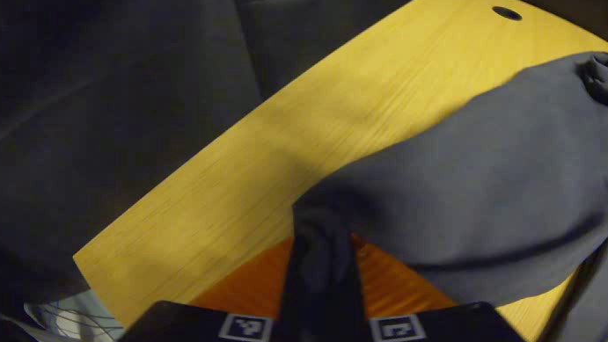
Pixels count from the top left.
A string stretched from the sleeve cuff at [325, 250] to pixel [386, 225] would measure 3.7 cm.
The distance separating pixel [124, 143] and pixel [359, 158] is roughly 55.0 cm.
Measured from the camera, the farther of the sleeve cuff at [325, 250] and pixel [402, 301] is the sleeve cuff at [325, 250].
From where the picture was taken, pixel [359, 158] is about 18.0 cm away.
